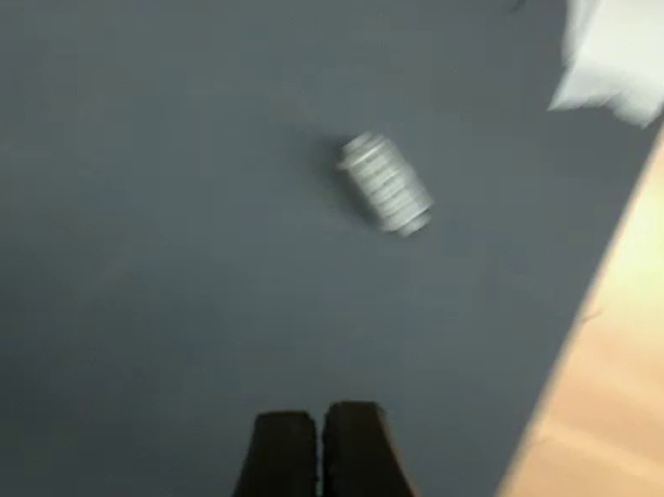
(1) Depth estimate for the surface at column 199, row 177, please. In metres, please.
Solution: About 0.296 m.
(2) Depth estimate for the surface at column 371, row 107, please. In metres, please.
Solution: About 0.300 m.
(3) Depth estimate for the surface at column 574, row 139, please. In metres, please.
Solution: About 0.307 m.
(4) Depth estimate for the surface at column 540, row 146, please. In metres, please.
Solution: About 0.306 m.
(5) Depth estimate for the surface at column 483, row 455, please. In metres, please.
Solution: About 0.312 m.
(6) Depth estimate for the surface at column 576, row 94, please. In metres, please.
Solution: About 0.306 m.
